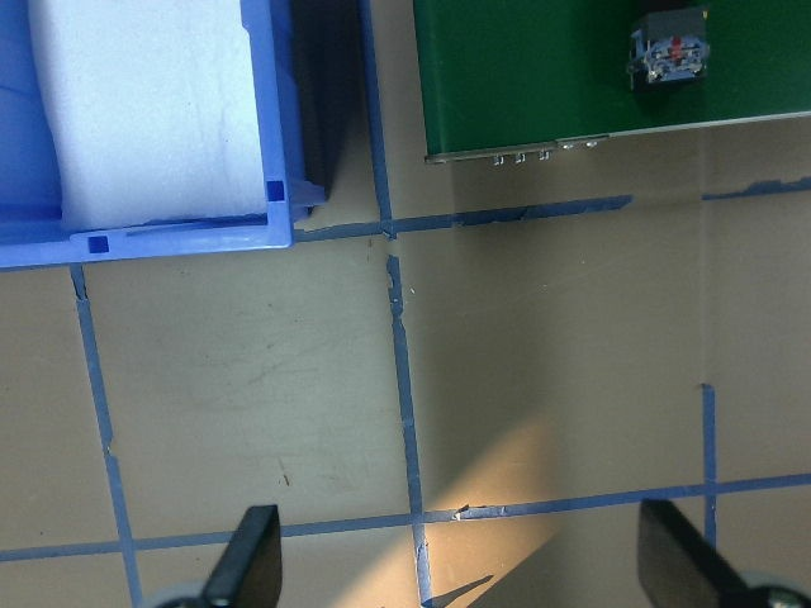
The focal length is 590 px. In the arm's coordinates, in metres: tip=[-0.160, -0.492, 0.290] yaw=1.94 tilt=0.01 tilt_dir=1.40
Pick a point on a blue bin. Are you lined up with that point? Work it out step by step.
Blue bin: at (29, 132)
Where the gripper would land: (423, 333)
Offset right in the image ≈ -0.260 m
Offset up in the image ≈ 0.149 m
Image right, in the arm's axes = (cos(yaw), sin(yaw)) = (cos(1.94), sin(1.94)) = (-0.361, 0.933)
Image up, in the arm's axes = (-sin(yaw), cos(yaw)) = (-0.933, -0.361)
Move = offset right × image right + offset up × image up = -0.260 × (-0.361, 0.933) + 0.149 × (-0.933, -0.361) = (-0.045, -0.296) m
Target = tip + move = (-0.160, -0.492) + (-0.045, -0.296) = (-0.205, -0.788) m
Length of the move = √((-0.045)² + (-0.296)²) = 0.299 m
Lined up (within 0.02 m)? 0.299 ≥ 0.02, so no
